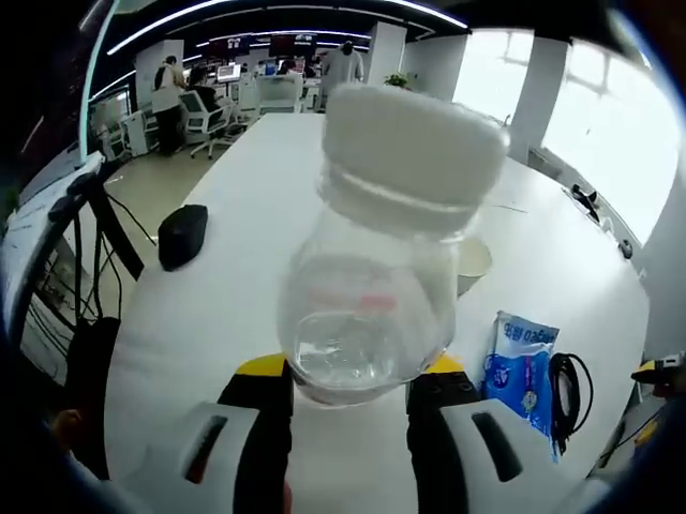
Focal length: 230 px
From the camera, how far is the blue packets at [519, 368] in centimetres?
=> 14.0 centimetres
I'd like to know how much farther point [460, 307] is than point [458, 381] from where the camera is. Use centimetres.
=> 14.4 centimetres
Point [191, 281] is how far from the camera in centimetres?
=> 19.1 centimetres
